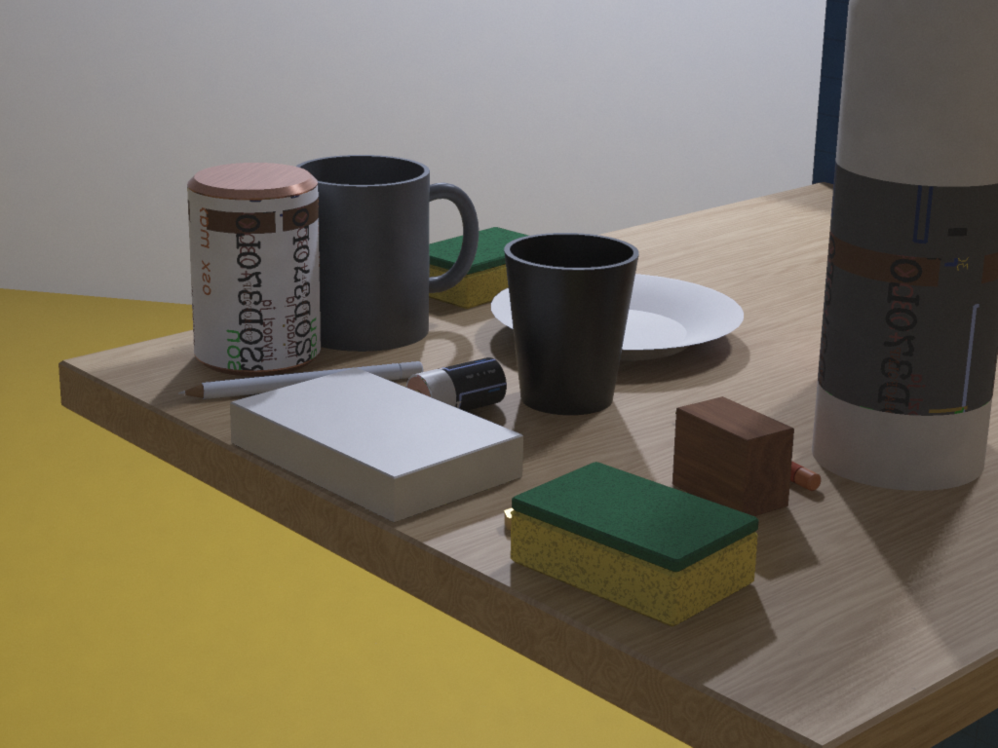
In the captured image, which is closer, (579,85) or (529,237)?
(529,237)

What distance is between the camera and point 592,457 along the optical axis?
3.047 ft

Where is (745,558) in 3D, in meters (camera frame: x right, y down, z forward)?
(0.107, 0.080, 0.781)

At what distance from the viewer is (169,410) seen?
981 millimetres

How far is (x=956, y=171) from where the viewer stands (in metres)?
0.84

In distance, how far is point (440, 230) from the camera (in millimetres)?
3565

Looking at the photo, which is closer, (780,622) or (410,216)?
(780,622)

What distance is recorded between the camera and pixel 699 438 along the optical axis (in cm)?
87.2

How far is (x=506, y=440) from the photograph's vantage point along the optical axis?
886mm

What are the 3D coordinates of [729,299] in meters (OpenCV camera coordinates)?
(0.145, -0.047, 1.131)

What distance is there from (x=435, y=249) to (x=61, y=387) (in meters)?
0.27

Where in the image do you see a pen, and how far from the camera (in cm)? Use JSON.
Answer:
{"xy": [289, 379], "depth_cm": 100.9}

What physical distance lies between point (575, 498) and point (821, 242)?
1.934 ft

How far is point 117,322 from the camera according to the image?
3.61m

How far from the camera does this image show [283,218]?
100.5 centimetres

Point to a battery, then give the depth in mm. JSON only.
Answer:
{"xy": [463, 384], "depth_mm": 971}

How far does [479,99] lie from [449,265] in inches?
92.37

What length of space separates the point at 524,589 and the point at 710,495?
13.2cm
